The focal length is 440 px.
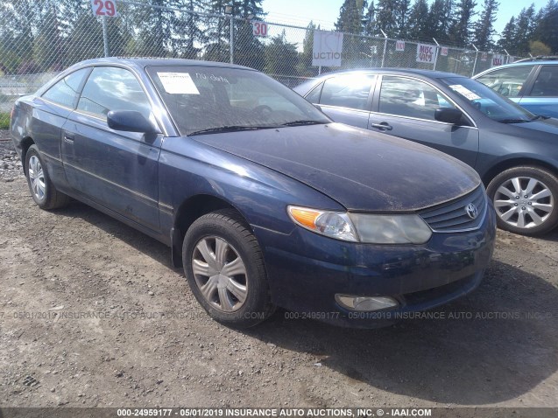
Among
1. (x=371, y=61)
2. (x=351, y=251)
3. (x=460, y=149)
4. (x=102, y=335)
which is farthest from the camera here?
(x=371, y=61)

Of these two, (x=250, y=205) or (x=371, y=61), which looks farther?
(x=371, y=61)

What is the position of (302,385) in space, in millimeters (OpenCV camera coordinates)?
(121, 902, 2227)

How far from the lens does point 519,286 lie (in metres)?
3.28

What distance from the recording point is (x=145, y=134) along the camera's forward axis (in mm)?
2972

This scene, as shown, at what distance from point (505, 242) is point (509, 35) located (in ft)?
252

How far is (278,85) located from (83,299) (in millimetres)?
2384

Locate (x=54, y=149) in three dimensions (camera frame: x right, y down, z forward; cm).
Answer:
(-203, -53, 394)

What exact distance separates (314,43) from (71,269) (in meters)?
9.21

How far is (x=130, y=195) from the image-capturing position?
3.16 meters

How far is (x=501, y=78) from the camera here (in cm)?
693

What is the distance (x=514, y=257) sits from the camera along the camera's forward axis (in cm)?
375

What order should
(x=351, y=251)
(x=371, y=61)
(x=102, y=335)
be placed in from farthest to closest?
(x=371, y=61) > (x=102, y=335) > (x=351, y=251)

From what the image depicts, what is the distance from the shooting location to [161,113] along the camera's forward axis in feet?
9.72

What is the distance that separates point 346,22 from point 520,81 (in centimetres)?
6040

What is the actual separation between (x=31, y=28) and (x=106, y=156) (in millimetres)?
6362

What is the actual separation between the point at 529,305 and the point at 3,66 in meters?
9.11

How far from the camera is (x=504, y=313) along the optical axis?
9.56ft

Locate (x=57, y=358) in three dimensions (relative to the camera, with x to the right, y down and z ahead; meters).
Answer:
(-1.20, 0.81, 2.36)

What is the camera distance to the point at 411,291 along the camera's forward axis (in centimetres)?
221

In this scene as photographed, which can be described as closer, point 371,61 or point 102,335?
point 102,335

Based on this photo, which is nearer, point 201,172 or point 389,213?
point 389,213

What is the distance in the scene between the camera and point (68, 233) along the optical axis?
4.00 m
